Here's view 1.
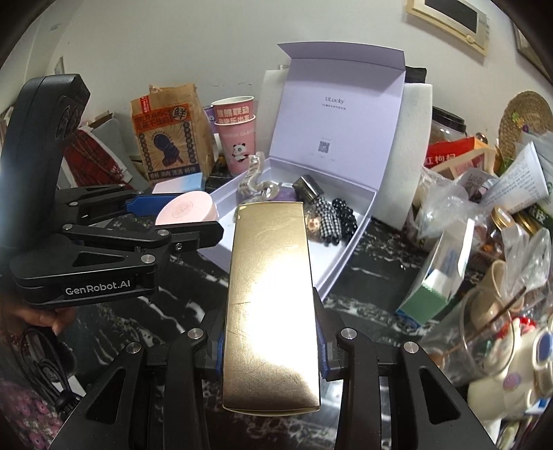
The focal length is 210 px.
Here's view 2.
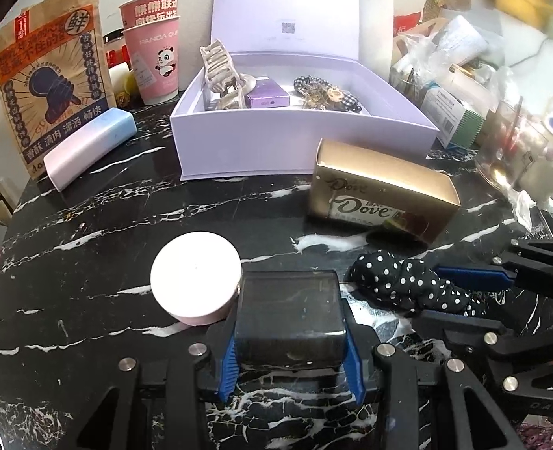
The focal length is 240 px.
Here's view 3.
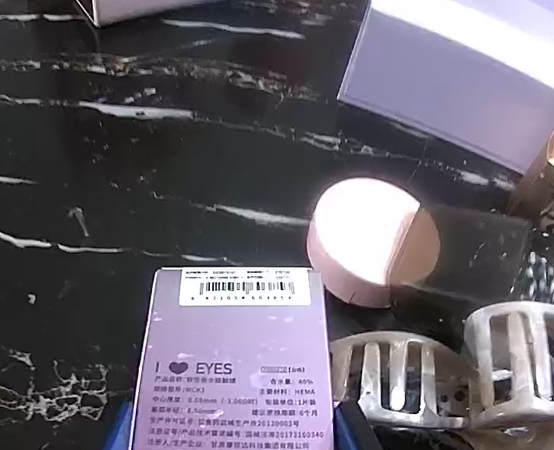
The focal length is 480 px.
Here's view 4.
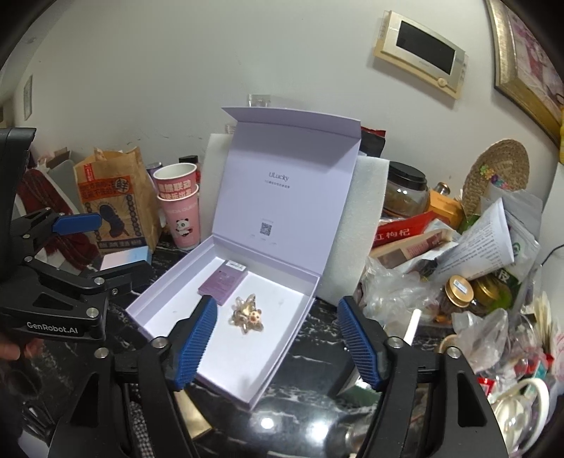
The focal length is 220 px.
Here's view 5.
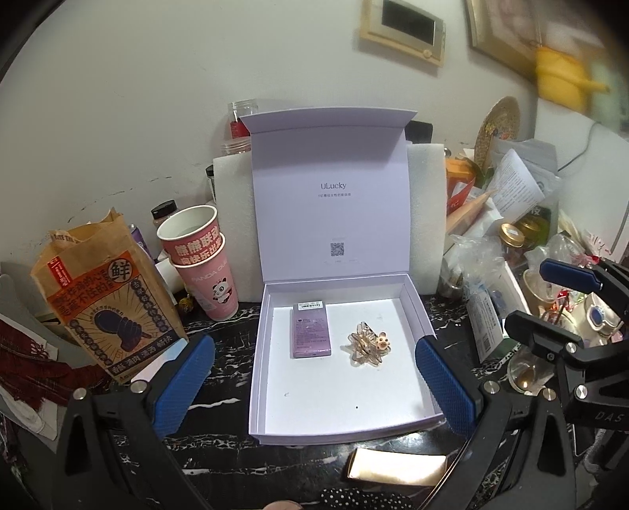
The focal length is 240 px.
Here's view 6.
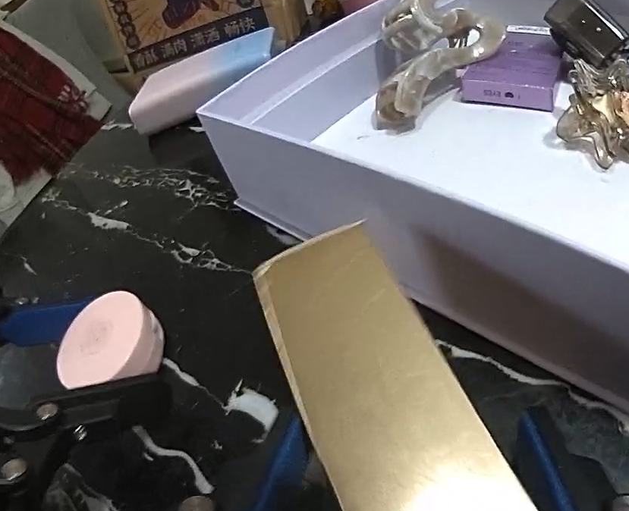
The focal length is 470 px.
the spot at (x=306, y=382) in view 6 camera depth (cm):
10.8
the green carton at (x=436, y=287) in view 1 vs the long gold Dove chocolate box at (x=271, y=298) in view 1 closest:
long gold Dove chocolate box
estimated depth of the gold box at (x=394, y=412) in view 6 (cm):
9.6
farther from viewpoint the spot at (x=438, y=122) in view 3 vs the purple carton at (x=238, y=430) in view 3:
spot at (x=438, y=122) in view 3
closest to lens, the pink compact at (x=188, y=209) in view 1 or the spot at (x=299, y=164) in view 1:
pink compact at (x=188, y=209) in view 1
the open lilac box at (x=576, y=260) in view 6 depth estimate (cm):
9.6
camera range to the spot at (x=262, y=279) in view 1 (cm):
9.2
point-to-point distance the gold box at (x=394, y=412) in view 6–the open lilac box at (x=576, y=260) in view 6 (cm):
5.5
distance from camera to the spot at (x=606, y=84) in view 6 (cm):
18.0
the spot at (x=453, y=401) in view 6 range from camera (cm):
9.3
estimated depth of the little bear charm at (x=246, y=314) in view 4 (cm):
31.5
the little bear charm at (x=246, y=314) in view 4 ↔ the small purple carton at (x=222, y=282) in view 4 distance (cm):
8.8
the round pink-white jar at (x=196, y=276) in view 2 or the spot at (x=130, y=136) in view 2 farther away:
spot at (x=130, y=136) in view 2
